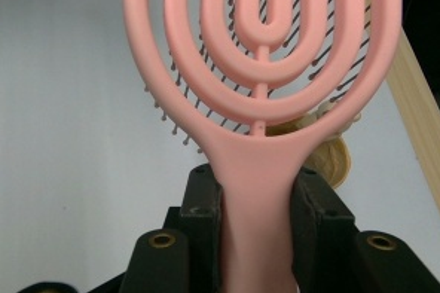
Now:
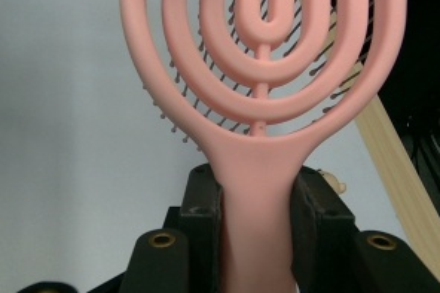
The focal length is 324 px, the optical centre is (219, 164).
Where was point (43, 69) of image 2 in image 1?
[73, 10]
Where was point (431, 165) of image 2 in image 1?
out of view
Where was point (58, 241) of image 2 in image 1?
[93, 166]
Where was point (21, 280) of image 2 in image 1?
[63, 196]
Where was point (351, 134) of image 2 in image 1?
hidden
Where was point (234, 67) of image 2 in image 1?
moved
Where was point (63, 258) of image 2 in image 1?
[98, 180]
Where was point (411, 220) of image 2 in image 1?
[431, 164]
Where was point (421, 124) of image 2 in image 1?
out of view
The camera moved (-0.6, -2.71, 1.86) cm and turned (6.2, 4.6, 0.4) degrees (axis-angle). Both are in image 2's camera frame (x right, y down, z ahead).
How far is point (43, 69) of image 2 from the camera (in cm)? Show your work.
Match in image 1: (73, 10)
Lens distortion: small
Corrected for the turn = (73, 10) rotated by (-6.2, -4.6, -0.4) degrees = (47, 47)
Parallax in y = 47 − 69 = -22 px
Pixels from centre = 47 − 164 = -117 px
Depth = (focal length × move down − pixels from centre × move ahead) / parallax = (324 × (-2.71) − (-117) × 1.86) / (-22) = (-878.04 − (-217.62)) / (-22) = -660.42 / (-22) = 30.0 cm
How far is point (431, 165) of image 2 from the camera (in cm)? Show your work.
Match in image 1: out of view, so can't triangulate
Depth by eye ≈ 152.3 cm
